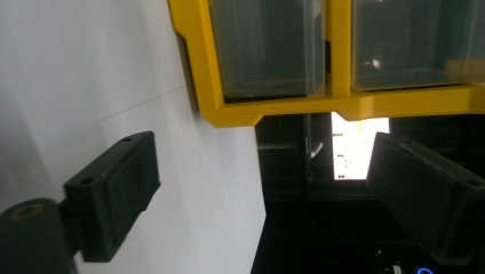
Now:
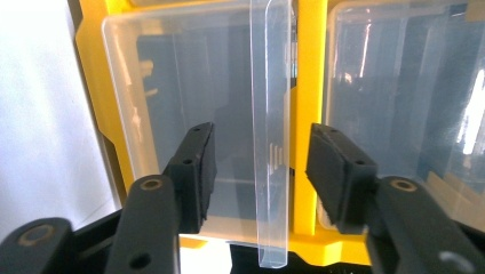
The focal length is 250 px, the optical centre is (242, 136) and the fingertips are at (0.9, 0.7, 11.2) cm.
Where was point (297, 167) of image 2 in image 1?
[333, 38]
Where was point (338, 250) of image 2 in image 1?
[370, 105]
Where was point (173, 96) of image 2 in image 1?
out of view
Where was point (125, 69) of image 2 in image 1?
out of view
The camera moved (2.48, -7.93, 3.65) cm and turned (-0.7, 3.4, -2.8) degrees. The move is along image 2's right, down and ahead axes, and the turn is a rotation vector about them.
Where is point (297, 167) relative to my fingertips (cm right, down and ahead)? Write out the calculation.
Same point in image 1: (333, 38)
Lens distortion: small
Corrected for the turn = (333, 38) rotated by (0.7, -3.4, 2.8) degrees = (322, 41)
Parallax in y = 41 - 167 = -126 px
Pixels from centre = 41 - 136 = -95 px
Depth = (focal length * move down - pixels from centre * move ahead) / parallax = (250 * (-7.93) - (-95) * 3.65) / (-126) = (-1982.5 - (-346.75)) / (-126) = -1635.75 / (-126) = 13.0 cm
Right of the camera = (x - centre x) * depth / focal length = (297 - 242) * 13.0 / 250 = 2.9 cm
Down from the camera = (y - centre y) * depth / focal length = (167 - 136) * 13.0 / 250 = 1.6 cm
From the fingertips = (right, down, depth) - fingertips = (2.9, 1.6, 13.0) - (0.9, 0.7, 11.2) = (2.0, 0.9, 1.8) cm
Between the fingers? maybe
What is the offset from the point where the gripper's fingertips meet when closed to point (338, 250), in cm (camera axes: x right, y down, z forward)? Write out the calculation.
Same point in image 1: (370, 105)
Lens distortion: small
Corrected for the turn = (370, 105) rotated by (0.7, -3.4, 2.8) degrees = (353, 109)
Parallax in y = 109 - 250 = -141 px
Pixels from centre = 109 - 136 = -27 px
Depth = (focal length * move down - pixels from centre * move ahead) / parallax = (250 * (-7.93) - (-27) * 3.65) / (-141) = (-1982.5 - (-98.55)) / (-141) = -1883.95 / (-141) = 13.4 cm
Right of the camera = (x - centre x) * depth / focal length = (338 - 242) * 13.4 / 250 = 5.1 cm
Down from the camera = (y - centre y) * depth / focal length = (250 - 136) * 13.4 / 250 = 6.1 cm
From the fingertips = (right, down, depth) - fingertips = (5.1, 6.1, 13.4) - (0.9, 0.7, 11.2) = (4.2, 5.4, 2.2) cm
Between the fingers? no
